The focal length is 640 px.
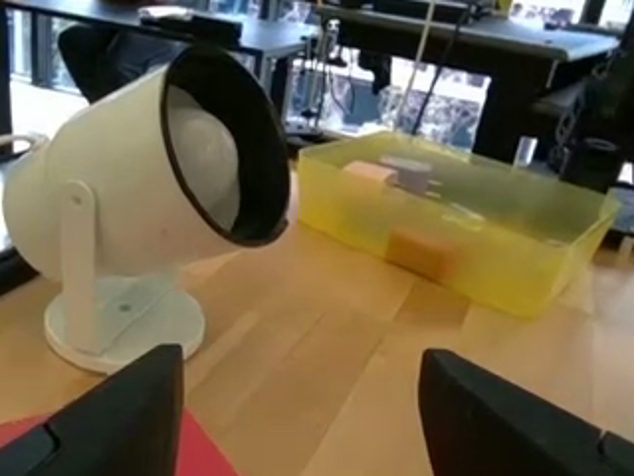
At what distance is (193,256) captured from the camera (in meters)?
0.342

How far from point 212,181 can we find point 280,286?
0.580 feet

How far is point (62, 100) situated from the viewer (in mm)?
3437

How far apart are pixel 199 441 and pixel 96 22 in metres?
2.048

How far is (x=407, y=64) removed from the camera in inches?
57.70

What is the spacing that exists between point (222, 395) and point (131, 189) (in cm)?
13.9

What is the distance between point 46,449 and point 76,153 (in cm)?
28.4

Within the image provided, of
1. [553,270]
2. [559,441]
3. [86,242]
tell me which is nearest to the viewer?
[559,441]

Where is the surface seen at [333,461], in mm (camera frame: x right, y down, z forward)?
(8, 120, 344)

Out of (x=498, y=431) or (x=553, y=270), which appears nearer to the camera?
(x=498, y=431)

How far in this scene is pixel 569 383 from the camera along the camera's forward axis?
46.2 centimetres

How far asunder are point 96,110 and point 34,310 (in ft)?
0.542

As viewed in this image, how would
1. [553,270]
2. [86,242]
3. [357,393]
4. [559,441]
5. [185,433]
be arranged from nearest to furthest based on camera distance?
[559,441] < [185,433] < [86,242] < [357,393] < [553,270]

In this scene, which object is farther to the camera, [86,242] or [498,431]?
[86,242]

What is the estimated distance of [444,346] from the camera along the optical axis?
18.72 inches

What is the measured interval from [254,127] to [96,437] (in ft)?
1.066

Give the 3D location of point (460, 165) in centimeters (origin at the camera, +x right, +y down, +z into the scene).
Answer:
(15.1, -7.7, 71.8)

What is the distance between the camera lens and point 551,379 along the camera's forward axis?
0.461 m

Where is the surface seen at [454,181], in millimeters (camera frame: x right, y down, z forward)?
(145, -60, 719)

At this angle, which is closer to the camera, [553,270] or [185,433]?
[185,433]

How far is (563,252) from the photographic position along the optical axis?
492 millimetres

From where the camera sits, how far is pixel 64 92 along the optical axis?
11.608 feet

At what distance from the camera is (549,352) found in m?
0.495
